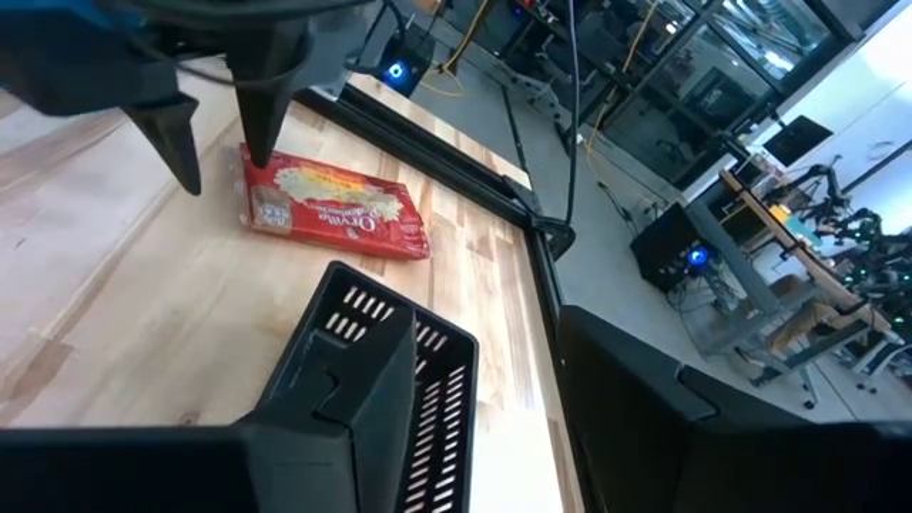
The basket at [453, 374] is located 208 mm from the end effector's fingertips.
